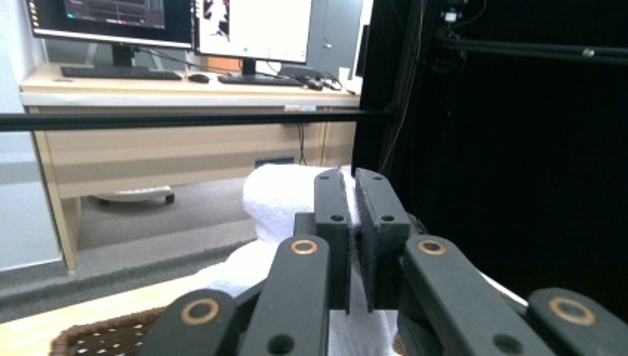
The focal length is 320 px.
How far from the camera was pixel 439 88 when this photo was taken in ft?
5.073

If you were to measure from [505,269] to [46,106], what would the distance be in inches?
71.74

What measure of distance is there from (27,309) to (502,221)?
1830 mm

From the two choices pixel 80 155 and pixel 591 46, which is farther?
pixel 80 155

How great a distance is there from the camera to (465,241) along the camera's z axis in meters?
1.499

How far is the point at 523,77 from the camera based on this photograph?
3.941 ft

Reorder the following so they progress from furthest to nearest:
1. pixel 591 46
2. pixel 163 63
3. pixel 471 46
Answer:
pixel 163 63
pixel 471 46
pixel 591 46

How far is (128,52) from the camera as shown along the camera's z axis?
1564 mm

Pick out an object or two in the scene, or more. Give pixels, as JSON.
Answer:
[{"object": "white cloth", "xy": [277, 200]}]

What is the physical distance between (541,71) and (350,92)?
35.01 inches

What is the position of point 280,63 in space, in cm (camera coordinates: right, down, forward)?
(-19.7, -66.9, 186.9)

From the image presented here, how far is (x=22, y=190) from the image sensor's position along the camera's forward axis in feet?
3.680

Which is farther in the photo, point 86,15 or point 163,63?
point 163,63

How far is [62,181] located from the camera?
3.936 feet

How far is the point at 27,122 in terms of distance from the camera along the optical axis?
841 mm

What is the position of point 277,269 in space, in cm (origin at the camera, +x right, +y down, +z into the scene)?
(-0.7, 1.8, 6.4)

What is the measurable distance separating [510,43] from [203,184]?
1.872m

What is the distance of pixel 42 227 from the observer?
3.935 ft
